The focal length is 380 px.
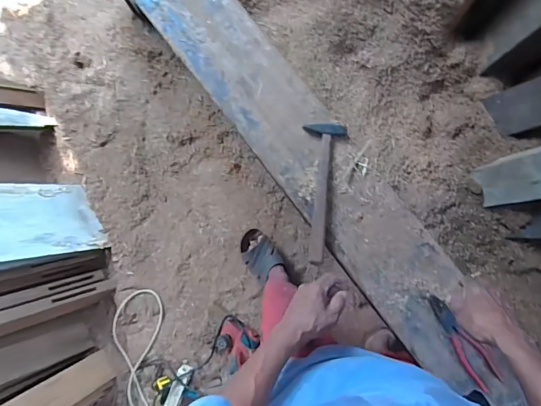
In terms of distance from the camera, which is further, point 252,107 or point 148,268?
point 148,268

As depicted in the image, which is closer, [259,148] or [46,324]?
[259,148]

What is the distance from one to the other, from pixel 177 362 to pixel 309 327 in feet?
2.956

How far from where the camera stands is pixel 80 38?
5.351ft

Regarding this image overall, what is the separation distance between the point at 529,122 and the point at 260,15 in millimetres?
817

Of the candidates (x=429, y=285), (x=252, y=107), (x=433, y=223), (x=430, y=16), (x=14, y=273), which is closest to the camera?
(x=429, y=285)

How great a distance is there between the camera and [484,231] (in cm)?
111.9

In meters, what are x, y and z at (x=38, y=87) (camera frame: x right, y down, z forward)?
(-0.902, -0.466, 1.636)

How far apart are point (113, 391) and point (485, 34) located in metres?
1.621

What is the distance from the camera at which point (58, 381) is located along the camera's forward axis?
1.306 m

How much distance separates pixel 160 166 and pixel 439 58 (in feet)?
3.522

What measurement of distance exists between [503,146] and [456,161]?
0.139 metres

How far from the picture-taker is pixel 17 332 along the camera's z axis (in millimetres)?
1247

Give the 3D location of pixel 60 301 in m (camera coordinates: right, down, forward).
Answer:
(-0.639, 0.301, 1.316)

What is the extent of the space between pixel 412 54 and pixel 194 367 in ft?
4.005

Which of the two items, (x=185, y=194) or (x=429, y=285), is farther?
(x=185, y=194)

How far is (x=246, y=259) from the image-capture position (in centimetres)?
131.6

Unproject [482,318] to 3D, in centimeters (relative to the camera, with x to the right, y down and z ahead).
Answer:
(31.6, 17.0, 53.8)

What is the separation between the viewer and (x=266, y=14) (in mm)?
1126

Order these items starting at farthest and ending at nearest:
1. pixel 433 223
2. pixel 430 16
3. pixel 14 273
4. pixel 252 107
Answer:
pixel 14 273
pixel 433 223
pixel 430 16
pixel 252 107

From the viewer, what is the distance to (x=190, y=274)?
4.696ft

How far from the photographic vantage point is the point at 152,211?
150.8cm

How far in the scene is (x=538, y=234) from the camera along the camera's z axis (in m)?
0.992
